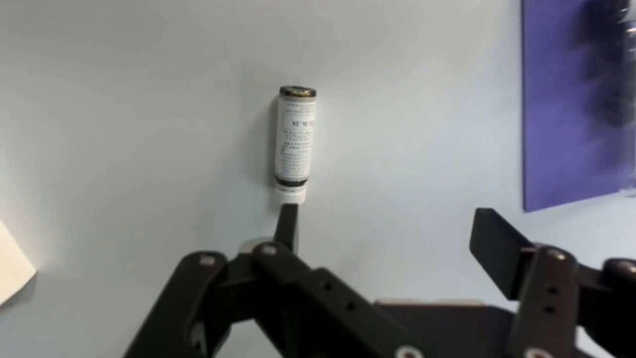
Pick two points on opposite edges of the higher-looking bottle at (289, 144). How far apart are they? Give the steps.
Physical size ≈ 2.4 cm
Edges: (276, 143), (312, 146)
Size in pixels = √((312 - 276)² + (146 - 143)²) = 36 px
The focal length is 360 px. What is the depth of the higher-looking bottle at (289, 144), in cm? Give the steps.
Depth = focal length · physical size / size in pixels = 360 · 2.4 / 36 = 24.0 cm
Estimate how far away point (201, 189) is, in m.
0.265
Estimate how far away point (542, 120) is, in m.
0.260
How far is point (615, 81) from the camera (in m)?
0.252
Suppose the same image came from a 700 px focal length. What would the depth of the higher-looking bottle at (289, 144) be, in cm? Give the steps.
Depth = focal length · physical size / size in pixels = 700 · 2.4 / 36 = 46.7 cm
